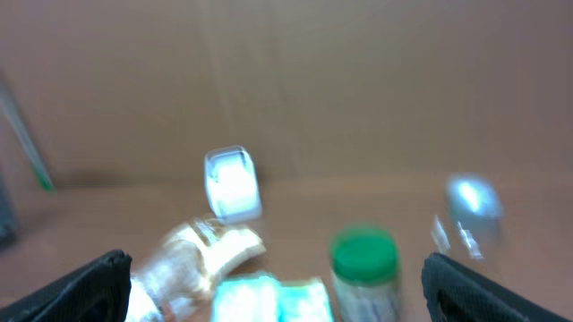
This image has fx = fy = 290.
### Which way is the plain mint-green packet at (253, 299), left or right of the gripper jaws?
Left.

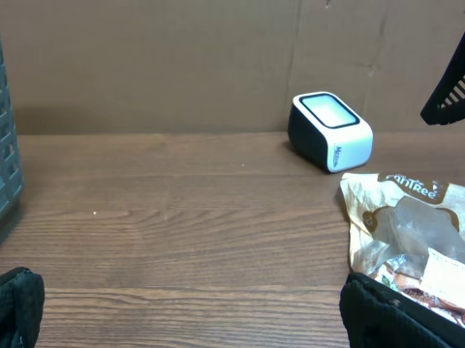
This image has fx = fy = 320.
### Which way is the white barcode scanner at (330, 134), left or right of the gripper jaws?
Right.

